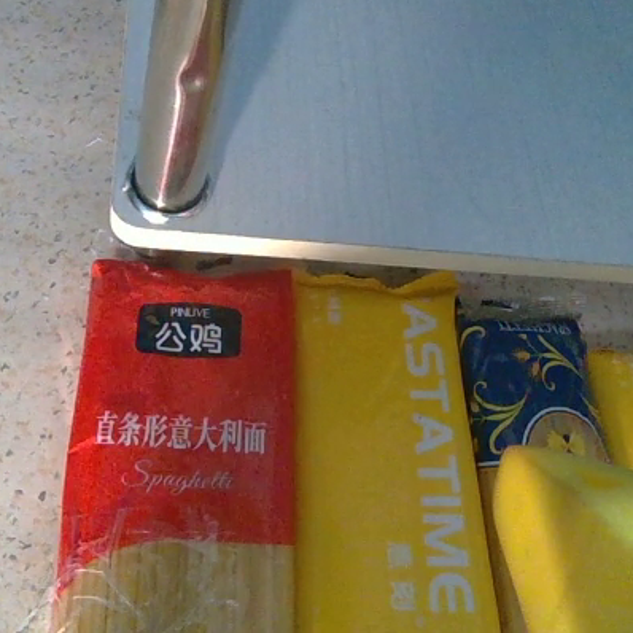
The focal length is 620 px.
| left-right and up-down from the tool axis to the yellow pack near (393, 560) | 5.5 cm right / 12.5 cm down |
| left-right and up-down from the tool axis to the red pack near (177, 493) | 2.2 cm left / 10.0 cm down |
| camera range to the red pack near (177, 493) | 21.4 cm |
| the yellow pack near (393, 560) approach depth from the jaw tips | 7.8 cm |
